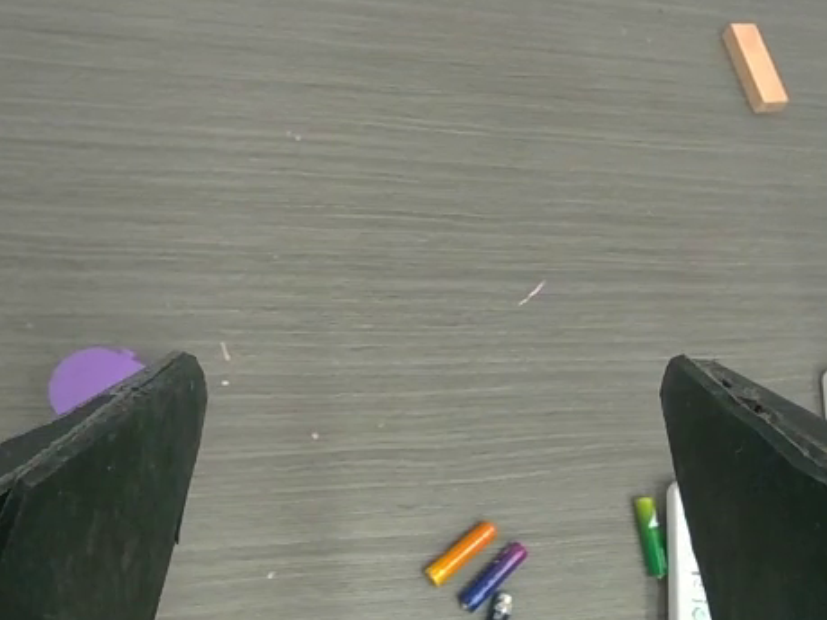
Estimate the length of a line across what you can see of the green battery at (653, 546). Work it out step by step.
Real size ≈ 4.3 cm
Edge pixels: (644, 498), (659, 578)
Apparent size = √((659 - 644)² + (578 - 498)²) = 81 px
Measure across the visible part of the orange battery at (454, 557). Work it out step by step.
Real size ≈ 4.2 cm
Edge pixels: (431, 578), (493, 525)
Apparent size = √((493 - 431)² + (578 - 525)²) = 82 px
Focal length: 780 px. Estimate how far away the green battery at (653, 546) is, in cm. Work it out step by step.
Depth = focal length × real size / apparent size = 780 × 4.3 / 81 = 41.4 cm
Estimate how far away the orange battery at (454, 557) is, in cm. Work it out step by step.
Depth = focal length × real size / apparent size = 780 × 4.2 / 82 = 40.0 cm
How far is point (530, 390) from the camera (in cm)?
46.4
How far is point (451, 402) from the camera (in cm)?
44.8
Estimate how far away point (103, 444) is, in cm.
10.3
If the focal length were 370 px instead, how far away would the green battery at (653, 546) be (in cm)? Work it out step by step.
Depth = focal length × real size / apparent size = 370 × 4.3 / 81 = 19.6 cm
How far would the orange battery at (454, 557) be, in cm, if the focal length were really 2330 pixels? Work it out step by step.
Depth = focal length × real size / apparent size = 2330 × 4.2 / 82 = 119.3 cm
